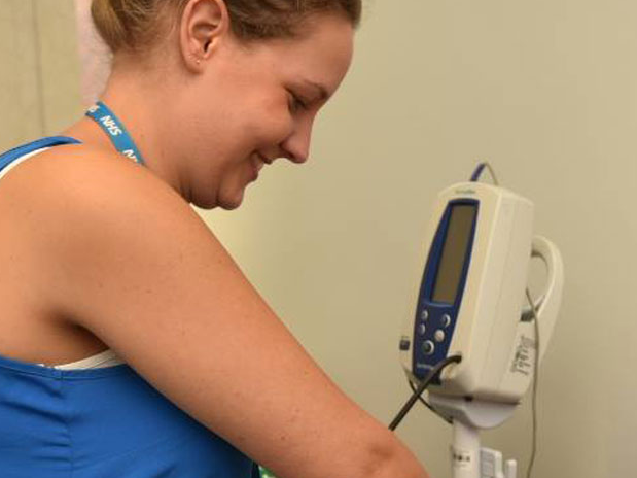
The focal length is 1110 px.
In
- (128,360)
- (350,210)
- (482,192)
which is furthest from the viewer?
(350,210)

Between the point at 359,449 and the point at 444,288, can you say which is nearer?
the point at 359,449

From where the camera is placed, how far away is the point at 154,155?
41.3 inches

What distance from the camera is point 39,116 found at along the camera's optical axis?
318 centimetres

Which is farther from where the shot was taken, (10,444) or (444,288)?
(444,288)

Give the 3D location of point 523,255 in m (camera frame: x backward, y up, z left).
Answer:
(-1.47, -0.02, -0.27)

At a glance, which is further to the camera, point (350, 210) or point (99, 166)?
point (350, 210)

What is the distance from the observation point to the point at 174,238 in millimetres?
893

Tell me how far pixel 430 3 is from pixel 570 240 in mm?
592

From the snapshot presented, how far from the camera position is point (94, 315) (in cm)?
90

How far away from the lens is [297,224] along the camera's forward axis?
2.61 meters

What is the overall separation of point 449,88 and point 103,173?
1305 mm

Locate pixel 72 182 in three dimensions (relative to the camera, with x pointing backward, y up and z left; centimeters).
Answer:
(-91, 4, 19)

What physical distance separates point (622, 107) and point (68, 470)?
1.13 metres

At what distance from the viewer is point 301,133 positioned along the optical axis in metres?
1.11

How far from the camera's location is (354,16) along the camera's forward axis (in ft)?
3.63

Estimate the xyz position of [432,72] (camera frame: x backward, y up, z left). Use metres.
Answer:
(-2.17, 0.32, -0.22)

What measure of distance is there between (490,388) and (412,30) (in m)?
0.98

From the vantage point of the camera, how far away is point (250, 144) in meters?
1.05

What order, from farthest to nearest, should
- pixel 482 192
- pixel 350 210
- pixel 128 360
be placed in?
1. pixel 350 210
2. pixel 482 192
3. pixel 128 360

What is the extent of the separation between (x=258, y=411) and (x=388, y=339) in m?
1.41

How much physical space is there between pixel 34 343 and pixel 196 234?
16 centimetres

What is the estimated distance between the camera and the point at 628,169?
5.66ft
